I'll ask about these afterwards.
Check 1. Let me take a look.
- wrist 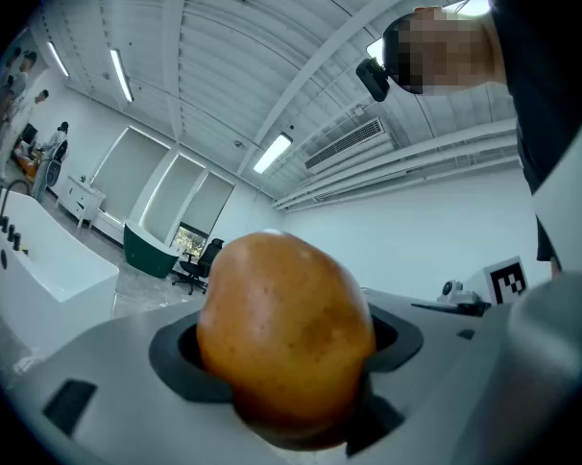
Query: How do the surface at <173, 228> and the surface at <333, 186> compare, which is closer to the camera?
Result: surface at <333, 186>
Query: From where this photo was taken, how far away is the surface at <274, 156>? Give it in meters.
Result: 1.98
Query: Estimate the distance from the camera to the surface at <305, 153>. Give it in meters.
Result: 2.14
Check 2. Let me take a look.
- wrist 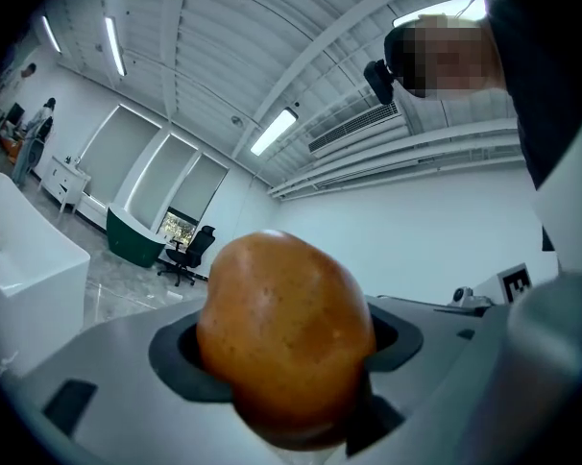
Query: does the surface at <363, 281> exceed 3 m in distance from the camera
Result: Nope.
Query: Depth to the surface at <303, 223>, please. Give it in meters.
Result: 2.65
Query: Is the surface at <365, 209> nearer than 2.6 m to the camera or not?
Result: Yep.
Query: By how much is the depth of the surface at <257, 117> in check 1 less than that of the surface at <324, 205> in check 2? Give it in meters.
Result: 0.76
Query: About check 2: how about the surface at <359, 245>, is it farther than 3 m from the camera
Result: Nope.
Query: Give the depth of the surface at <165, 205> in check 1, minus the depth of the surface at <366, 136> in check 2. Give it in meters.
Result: 1.25
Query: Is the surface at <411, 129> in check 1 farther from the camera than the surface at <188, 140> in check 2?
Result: Nope.
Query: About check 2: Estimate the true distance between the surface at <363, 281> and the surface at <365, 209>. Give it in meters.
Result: 0.93
